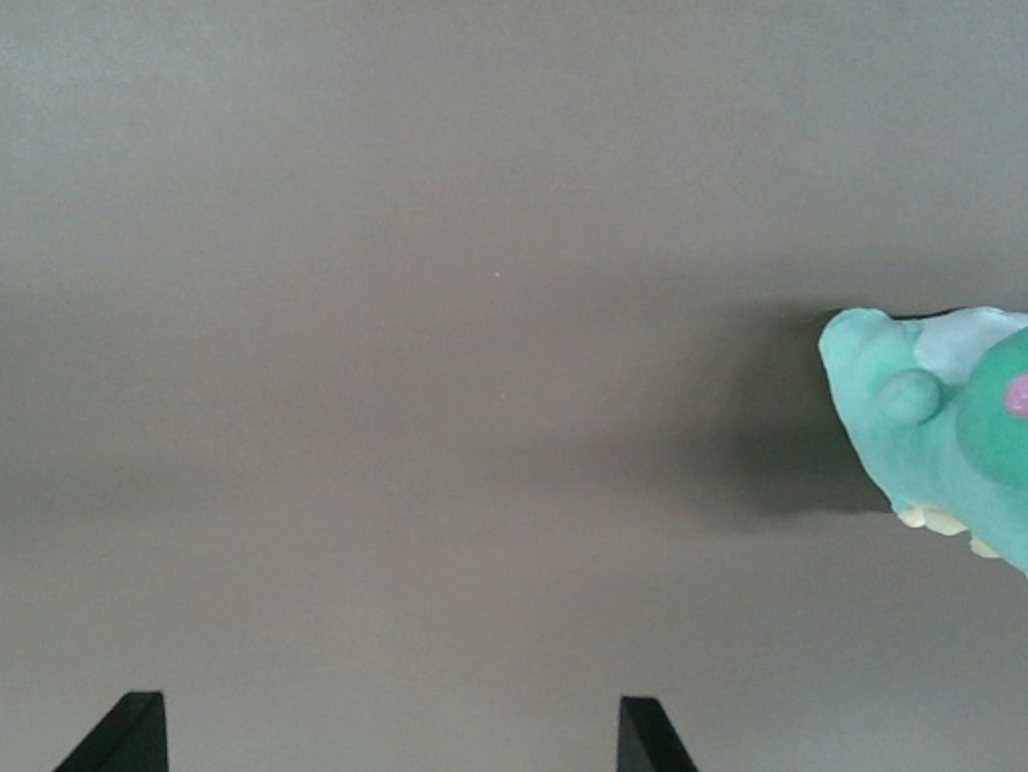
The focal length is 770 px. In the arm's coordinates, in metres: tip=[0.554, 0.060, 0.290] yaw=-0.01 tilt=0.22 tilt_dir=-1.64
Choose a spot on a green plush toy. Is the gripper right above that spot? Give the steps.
Green plush toy: pixel (973, 444)
Where the gripper would land: (432, 371)
Gap right in the picture ≈ 0.231 m
Gap up in the picture ≈ -0.001 m
Picture right, in the arm's axes = (cos(yaw), sin(yaw)) = (cos(-0.01), sin(-0.01)) = (1.000, -0.010)
Picture up, in the arm's axes = (-sin(yaw), cos(yaw)) = (0.010, 1.000)
Move = gap right × picture right + gap up × picture up = 0.231 × (1.000, -0.010) + (-0.001) × (0.010, 1.000) = (0.231, -0.003) m
New position = tip + move = (0.554, 0.060) + (0.231, -0.003) = (0.785, 0.057) m
Distance to move = √(0.231² + (-0.003)²) = 0.231 m
Lined up (within 0.02 m)? 0.231 ≥ 0.02, so no
